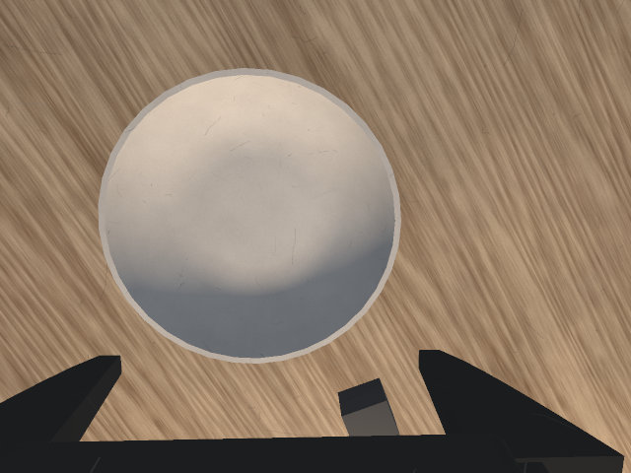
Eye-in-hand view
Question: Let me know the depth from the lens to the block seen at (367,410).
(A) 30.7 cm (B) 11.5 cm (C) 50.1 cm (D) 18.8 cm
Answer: A

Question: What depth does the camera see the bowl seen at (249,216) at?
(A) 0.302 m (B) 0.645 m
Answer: A

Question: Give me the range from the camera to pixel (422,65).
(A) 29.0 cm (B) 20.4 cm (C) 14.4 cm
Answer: A

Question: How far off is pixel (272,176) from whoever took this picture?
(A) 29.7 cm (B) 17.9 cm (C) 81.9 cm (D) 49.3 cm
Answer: A

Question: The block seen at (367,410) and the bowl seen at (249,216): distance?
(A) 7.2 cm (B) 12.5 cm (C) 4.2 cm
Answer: B

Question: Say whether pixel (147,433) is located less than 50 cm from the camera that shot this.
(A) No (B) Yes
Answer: B

